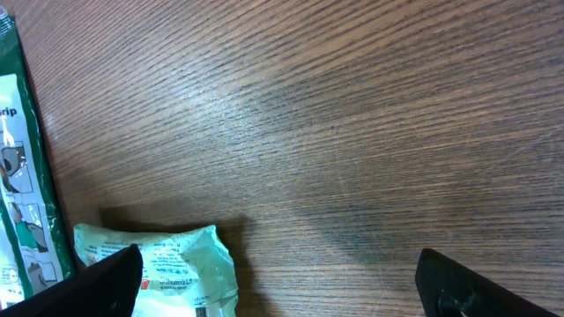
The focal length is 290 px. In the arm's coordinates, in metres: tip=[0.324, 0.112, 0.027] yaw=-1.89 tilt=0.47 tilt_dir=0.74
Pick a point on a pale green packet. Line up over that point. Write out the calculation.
Pale green packet: pixel (189, 283)
Where the gripper would land: (314, 219)
Offset right in the image ≈ -0.055 m
Offset up in the image ≈ -0.035 m
Image right, in the arm's axes = (cos(yaw), sin(yaw)) = (cos(-1.89), sin(-1.89)) = (-0.314, -0.949)
Image up, in the arm's axes = (-sin(yaw), cos(yaw)) = (0.949, -0.314)
Move = offset right * image right + offset up * image up = -0.055 * (-0.314, -0.949) + (-0.035) * (0.949, -0.314) = (-0.016, 0.063) m
Target = tip + move = (0.324, 0.112) + (-0.016, 0.063) = (0.308, 0.175) m
Length of the move = sqrt((-0.016)^2 + 0.063^2) = 0.065 m
Lined up before moving (within 0.02 m)? 0.065 >= 0.02, so no
